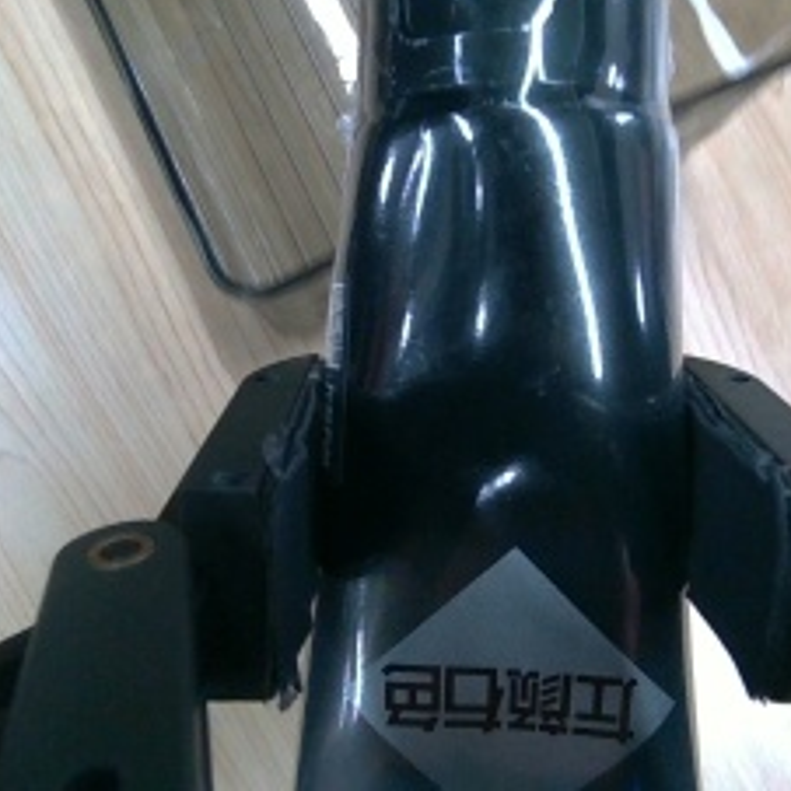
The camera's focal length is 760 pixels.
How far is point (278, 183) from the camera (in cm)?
24.8
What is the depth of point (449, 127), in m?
0.084
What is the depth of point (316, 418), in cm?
8.7
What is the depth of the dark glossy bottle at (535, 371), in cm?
8.6
